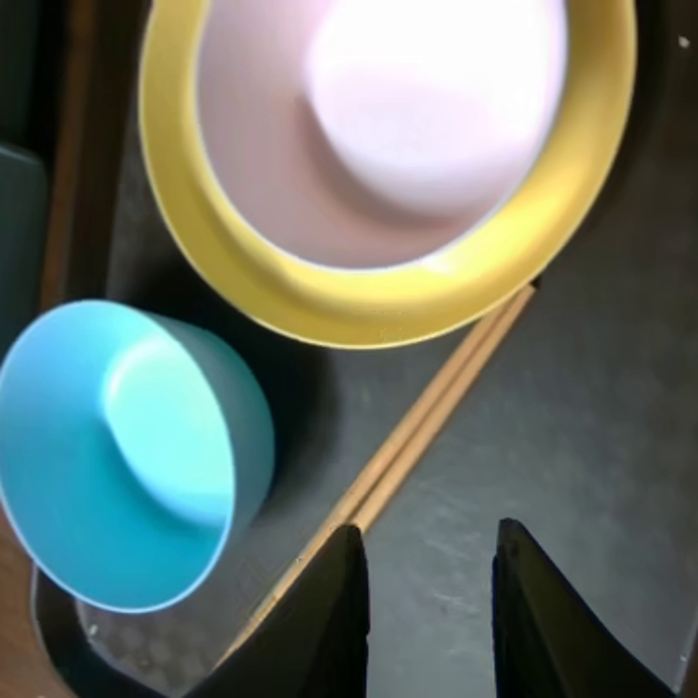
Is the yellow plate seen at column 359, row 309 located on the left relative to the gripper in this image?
yes
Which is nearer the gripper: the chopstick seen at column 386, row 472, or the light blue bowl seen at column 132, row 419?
the chopstick
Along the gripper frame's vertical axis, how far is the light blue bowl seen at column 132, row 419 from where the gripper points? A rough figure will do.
0.08 meters down
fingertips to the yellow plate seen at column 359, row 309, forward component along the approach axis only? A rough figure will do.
about 0.15 meters
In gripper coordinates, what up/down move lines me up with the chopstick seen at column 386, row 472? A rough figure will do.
0.08 meters down
